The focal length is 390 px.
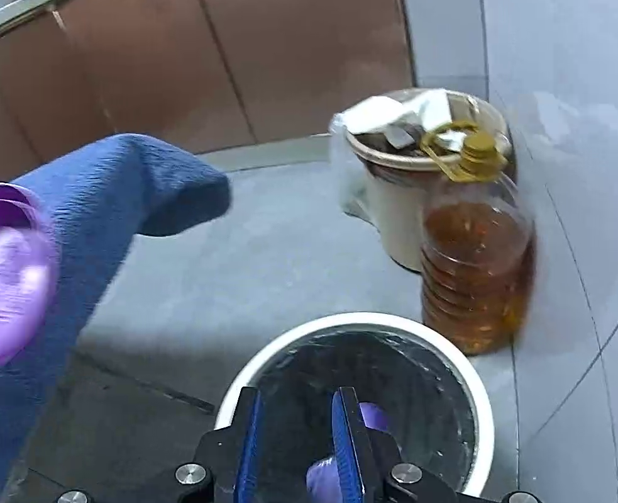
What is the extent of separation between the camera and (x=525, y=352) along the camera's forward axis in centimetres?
49.2

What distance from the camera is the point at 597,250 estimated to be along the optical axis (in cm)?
26.6

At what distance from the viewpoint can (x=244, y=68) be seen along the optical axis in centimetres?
91.1

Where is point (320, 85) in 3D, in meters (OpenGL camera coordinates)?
(0.033, 0.420, -0.920)

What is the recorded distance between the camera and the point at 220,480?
0.075m

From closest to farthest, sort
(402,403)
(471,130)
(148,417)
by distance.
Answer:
(402,403) → (471,130) → (148,417)

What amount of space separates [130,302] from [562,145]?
0.917 m

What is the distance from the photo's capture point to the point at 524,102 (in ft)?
1.467

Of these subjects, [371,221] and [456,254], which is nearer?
[456,254]

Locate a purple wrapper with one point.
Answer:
[328,480]

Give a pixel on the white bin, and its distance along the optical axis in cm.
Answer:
(413, 332), 35.2 cm

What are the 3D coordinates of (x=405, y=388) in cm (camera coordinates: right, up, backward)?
(10.4, -14.3, -38.8)

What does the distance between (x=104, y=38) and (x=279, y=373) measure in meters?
1.022

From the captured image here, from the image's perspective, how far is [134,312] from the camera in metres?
0.848

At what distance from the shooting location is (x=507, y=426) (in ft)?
1.611

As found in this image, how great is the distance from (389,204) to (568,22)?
428 millimetres

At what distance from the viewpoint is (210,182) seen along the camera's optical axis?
407 mm

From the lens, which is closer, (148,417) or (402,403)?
(402,403)

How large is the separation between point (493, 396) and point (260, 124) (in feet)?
2.851
